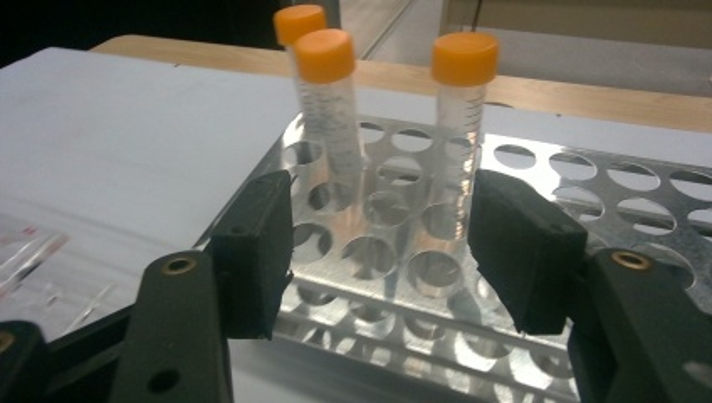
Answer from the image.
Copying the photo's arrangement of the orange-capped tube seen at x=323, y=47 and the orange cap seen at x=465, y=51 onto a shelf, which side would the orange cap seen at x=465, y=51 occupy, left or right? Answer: Right.
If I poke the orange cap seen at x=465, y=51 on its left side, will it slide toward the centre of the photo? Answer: No.
